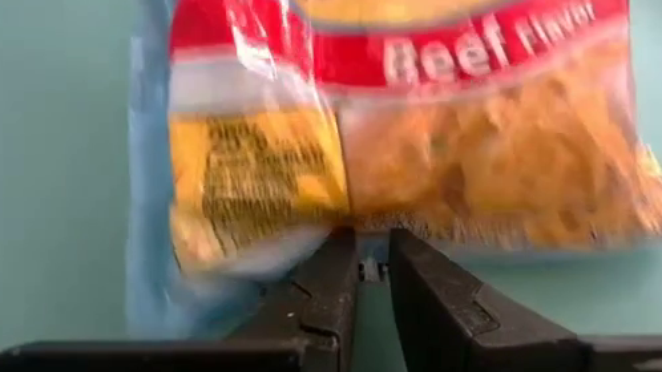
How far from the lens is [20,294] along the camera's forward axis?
0.321ft

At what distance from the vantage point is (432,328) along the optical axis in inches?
2.84

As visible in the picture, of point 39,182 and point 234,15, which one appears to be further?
point 39,182

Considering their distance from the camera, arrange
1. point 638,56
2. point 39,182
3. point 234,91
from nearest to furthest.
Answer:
point 234,91, point 39,182, point 638,56

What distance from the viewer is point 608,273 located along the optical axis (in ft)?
0.371

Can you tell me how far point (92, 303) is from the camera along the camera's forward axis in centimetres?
9.8

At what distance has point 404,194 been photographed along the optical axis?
0.100 m

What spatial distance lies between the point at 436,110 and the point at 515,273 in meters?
0.047

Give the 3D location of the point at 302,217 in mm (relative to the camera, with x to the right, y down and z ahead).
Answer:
(-6, 7, 96)

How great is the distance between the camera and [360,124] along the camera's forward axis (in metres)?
0.101

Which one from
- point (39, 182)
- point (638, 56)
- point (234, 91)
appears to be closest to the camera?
point (234, 91)

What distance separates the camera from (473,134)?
10.2cm

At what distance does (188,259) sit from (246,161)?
24mm

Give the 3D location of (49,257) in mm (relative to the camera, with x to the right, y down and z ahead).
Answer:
(-67, 17, 104)

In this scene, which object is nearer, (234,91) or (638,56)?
(234,91)

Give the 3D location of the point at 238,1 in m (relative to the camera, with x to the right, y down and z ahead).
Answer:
(-0.021, -0.041, 0.096)

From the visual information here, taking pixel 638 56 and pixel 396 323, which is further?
pixel 638 56

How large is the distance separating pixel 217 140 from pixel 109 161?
48 mm

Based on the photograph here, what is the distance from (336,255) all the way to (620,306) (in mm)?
77

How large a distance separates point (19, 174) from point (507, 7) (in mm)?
135

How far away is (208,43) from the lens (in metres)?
0.094

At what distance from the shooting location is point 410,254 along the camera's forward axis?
88 millimetres
